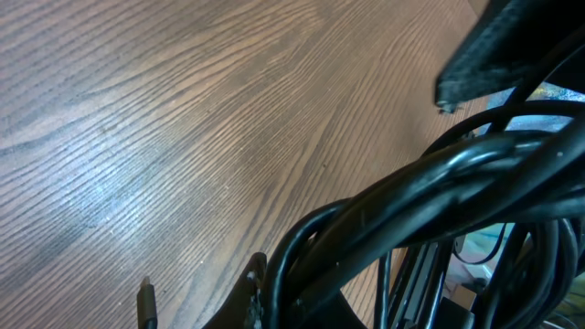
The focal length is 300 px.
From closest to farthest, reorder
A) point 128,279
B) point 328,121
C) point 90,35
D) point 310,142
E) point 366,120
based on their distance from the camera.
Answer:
point 128,279 < point 90,35 < point 310,142 < point 328,121 < point 366,120

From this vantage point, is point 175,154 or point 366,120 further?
point 366,120

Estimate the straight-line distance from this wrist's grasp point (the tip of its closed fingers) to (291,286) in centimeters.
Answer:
2.5

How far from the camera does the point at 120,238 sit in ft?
0.728

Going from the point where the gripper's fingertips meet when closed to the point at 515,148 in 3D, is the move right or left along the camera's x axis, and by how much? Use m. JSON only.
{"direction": "right", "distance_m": 0.053}

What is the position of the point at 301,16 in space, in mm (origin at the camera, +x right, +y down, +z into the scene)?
(10, -196, 391)

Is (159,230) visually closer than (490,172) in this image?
No

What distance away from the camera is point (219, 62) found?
30.6cm

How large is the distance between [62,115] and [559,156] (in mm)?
280

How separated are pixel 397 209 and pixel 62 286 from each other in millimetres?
233

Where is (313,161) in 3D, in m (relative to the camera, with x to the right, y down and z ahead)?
(0.024, -0.004, 0.345)

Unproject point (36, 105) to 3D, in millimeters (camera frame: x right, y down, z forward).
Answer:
(-186, -43, 212)

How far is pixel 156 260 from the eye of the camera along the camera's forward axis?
0.762 feet

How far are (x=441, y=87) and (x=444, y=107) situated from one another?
1.1 centimetres

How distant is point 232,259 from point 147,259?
0.230 ft

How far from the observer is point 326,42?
1.335 feet

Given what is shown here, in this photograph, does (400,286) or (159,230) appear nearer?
(159,230)

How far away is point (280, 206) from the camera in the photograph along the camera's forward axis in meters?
0.306

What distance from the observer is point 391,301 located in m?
0.352

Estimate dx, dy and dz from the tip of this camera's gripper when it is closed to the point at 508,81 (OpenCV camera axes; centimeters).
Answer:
(10.1, -7.2, 4.1)

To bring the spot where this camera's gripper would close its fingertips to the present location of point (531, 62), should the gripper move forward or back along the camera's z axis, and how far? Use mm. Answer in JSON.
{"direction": "forward", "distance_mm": 41}

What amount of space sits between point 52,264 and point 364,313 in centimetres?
29.4

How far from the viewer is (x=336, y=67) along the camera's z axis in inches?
16.03

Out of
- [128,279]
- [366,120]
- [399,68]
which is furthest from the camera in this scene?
[399,68]

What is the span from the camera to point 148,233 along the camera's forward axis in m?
0.233

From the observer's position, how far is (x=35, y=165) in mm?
204

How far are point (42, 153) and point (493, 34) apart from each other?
276mm
